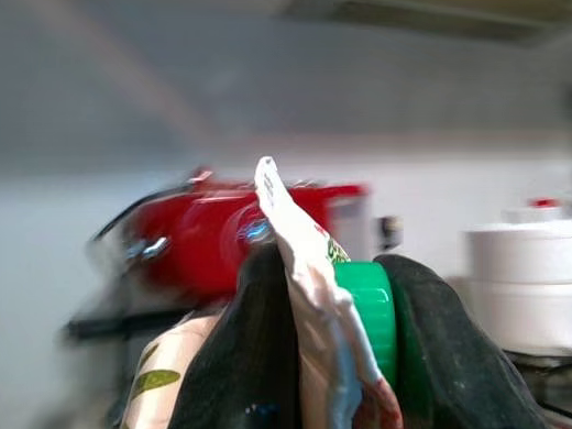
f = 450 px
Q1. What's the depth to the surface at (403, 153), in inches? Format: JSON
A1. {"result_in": 30.7}

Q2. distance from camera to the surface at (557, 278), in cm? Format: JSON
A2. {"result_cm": 53.8}

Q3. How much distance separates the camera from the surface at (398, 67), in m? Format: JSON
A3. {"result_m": 0.795}

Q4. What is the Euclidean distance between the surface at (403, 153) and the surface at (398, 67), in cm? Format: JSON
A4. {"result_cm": 15.6}

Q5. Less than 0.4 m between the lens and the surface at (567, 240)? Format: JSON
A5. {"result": false}

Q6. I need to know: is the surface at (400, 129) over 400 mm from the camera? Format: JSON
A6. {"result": true}

